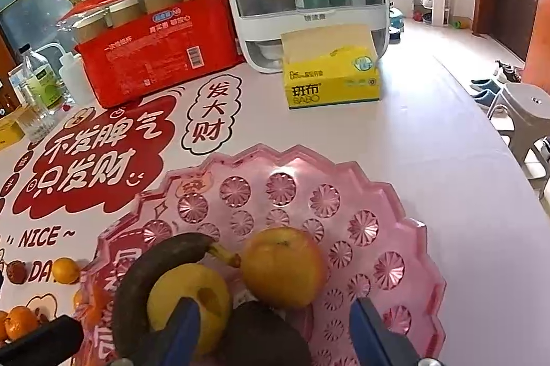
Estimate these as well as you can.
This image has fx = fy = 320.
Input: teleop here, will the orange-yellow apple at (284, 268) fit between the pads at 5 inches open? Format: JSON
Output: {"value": true}
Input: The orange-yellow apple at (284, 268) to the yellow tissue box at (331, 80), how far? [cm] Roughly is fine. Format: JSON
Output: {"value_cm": 29}
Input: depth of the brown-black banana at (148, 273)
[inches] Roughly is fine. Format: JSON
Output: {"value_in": 9}
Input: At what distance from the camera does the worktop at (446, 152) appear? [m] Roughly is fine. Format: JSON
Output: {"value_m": 0.35}
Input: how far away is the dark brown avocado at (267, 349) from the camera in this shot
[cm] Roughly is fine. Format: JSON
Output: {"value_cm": 19}
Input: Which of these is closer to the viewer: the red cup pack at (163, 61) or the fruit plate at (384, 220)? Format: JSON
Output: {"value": "fruit plate"}
